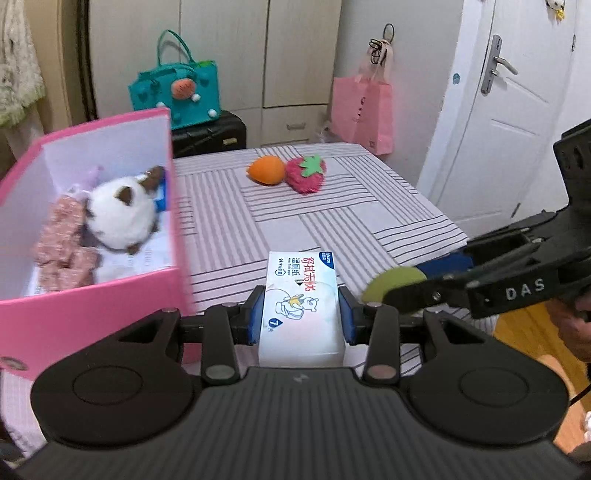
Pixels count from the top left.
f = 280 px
How far into the scene is the surface at (390, 282), counting from the camera? 18.9 centimeters
In the actual world, the surface at (436, 386) is how far from the surface at (280, 84)? 123.8 centimeters
Distance of the surface at (406, 129) from the lens? 86.0 centimeters
If you measured from the camera, would the surface at (280, 84) or the surface at (249, 432) be closer? the surface at (249, 432)
